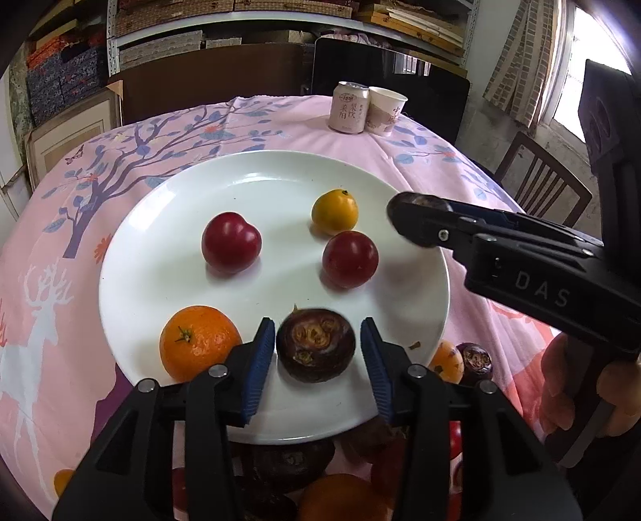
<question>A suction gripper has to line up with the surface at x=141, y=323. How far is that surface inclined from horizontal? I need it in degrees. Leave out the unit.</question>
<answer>40</answer>
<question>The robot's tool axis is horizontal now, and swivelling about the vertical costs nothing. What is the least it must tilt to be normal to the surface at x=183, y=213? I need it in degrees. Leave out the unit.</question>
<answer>63</answer>
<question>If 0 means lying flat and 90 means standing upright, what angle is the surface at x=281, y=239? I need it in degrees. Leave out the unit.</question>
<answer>1</answer>
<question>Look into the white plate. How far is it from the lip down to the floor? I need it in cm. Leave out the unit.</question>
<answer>3</answer>
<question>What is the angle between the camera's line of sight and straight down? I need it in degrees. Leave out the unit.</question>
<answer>40</answer>
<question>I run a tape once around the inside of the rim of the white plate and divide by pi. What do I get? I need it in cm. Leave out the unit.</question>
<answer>24</answer>
